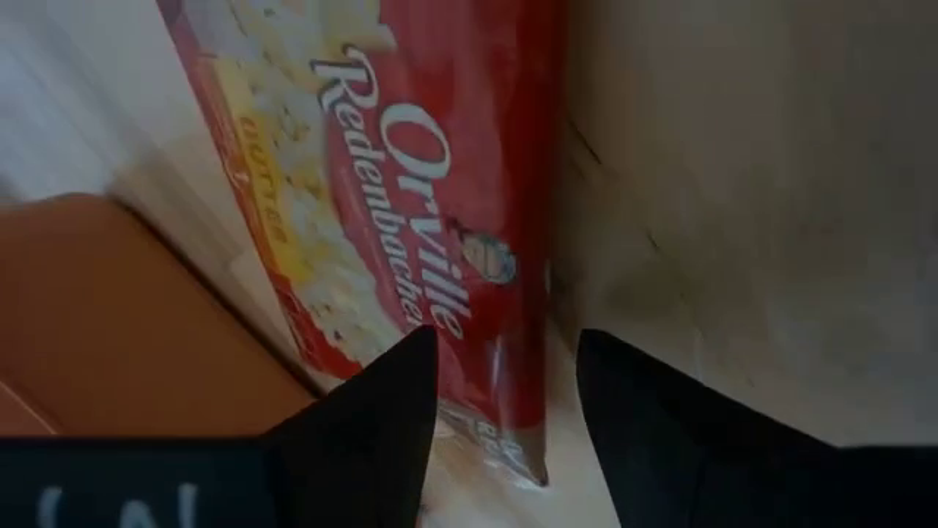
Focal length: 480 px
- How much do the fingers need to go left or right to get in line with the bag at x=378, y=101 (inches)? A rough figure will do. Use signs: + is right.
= -1
